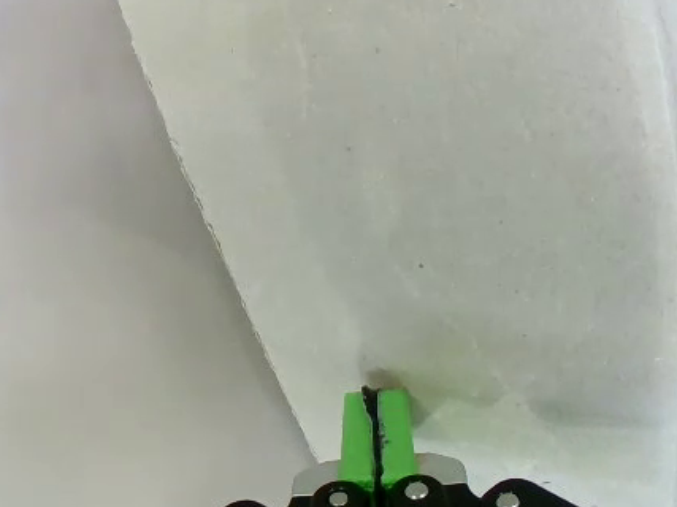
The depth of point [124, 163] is 0.174m.
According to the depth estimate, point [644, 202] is 0.095m from the camera.
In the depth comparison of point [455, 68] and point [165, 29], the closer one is point [455, 68].
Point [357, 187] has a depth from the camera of 0.130m.
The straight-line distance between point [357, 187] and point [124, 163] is 0.086m.
